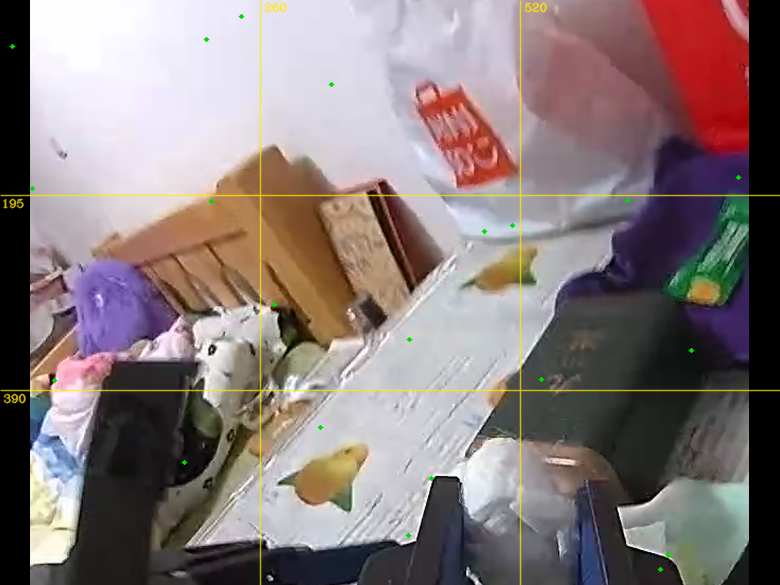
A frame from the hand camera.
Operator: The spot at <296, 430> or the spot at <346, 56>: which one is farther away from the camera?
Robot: The spot at <346, 56>
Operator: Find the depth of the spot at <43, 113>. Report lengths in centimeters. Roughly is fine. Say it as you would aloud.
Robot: One hundred eighty-five centimetres
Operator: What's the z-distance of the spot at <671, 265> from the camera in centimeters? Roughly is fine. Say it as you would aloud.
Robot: Forty-four centimetres
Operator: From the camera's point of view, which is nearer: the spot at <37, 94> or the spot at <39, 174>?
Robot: The spot at <37, 94>
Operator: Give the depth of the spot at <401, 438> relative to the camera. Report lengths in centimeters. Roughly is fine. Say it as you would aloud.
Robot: Forty-seven centimetres
